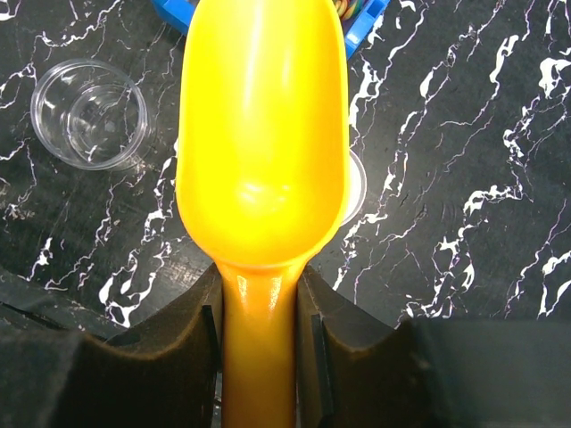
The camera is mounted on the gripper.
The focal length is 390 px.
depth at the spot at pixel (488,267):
16 inches.
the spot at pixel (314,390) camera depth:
3 inches.
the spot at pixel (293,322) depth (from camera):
5 inches.
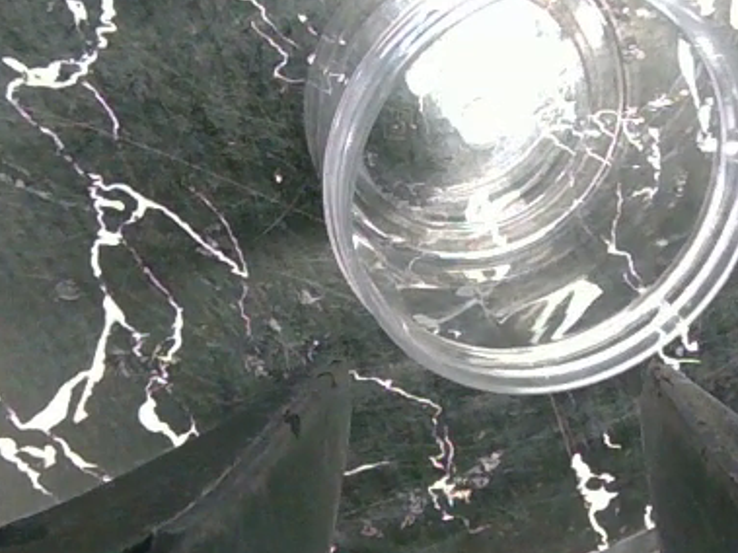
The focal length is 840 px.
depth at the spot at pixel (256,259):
8 inches.
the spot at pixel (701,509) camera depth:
4 inches.
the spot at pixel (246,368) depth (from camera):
9 inches.
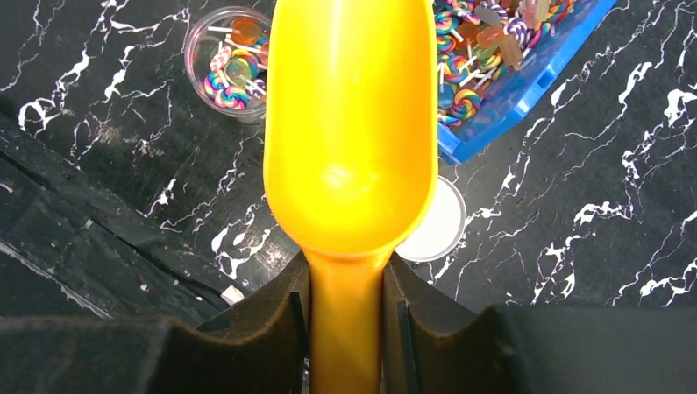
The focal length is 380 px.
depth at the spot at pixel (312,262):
5 inches.
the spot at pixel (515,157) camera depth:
15 inches.
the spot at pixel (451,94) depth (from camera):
13 inches.
